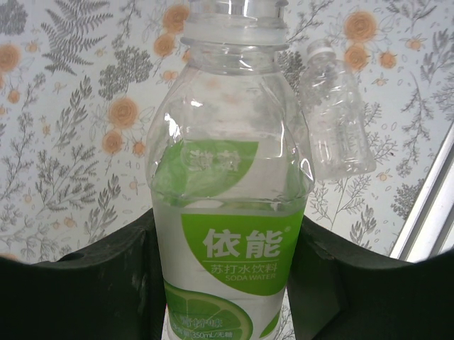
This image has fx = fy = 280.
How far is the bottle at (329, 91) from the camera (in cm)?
32.8
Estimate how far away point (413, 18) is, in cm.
34.5
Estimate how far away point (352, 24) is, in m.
0.35
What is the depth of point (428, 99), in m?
0.34
